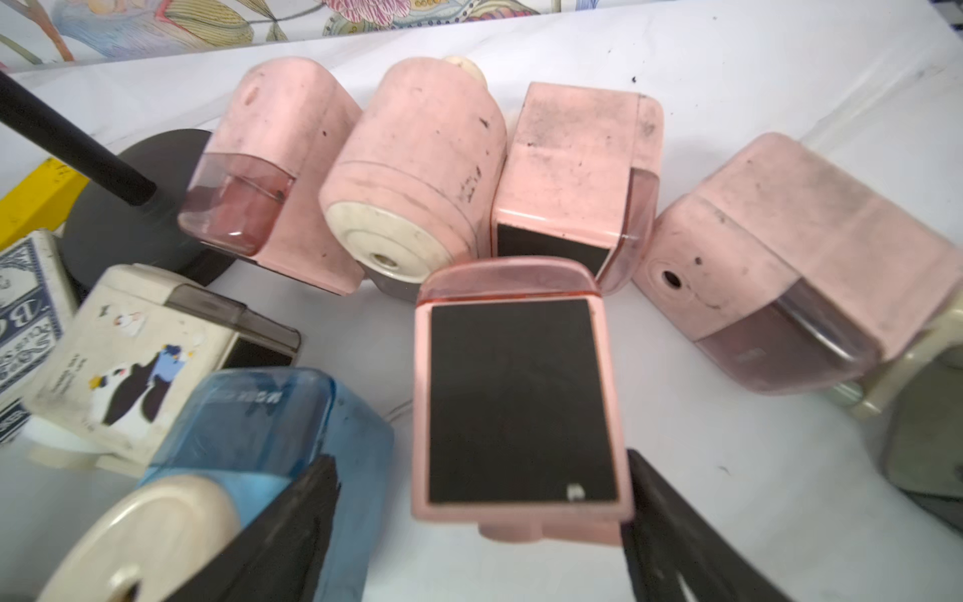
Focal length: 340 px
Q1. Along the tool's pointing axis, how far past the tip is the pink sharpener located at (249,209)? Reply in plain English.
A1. Still 5.1 cm.

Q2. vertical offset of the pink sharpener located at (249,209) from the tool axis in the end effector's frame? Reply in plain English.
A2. Approximately 5.9 cm up.

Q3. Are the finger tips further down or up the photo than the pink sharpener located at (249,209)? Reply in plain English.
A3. The finger tips are further down in the photo.

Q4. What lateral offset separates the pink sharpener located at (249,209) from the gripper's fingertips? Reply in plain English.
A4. 7.7 cm to the left, more or less.

